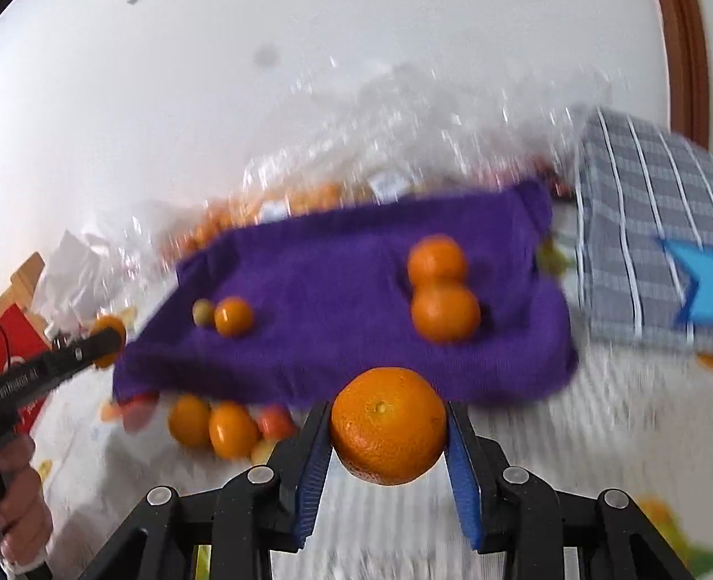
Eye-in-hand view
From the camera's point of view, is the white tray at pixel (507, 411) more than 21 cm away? No white tray in this image
What's the range from the camera to the green-yellow fruit at pixel (203, 312)? Around 30.2 cm
Is the spot at (628, 98) less than 70 cm out from the lens? Yes
Estimate how far from the lens the spot at (126, 458) is. Around 20.6 cm
Along the viewing direction, how far away is the round mandarin at pixel (388, 426)? Around 9.5 cm
The small kumquat at pixel (234, 316) nearer to the lens than the spot at (626, 310)? No
